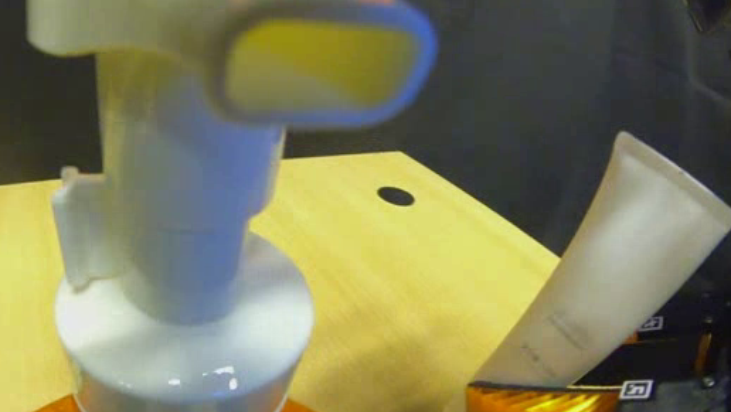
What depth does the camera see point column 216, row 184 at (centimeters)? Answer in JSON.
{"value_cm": 6.7}

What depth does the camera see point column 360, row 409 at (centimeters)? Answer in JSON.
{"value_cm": 32.2}

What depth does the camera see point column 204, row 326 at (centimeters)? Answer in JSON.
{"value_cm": 8.3}

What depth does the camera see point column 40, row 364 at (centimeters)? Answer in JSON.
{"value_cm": 25.7}

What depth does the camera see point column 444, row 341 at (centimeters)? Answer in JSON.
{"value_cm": 41.7}

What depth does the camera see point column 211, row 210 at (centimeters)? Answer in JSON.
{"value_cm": 6.9}

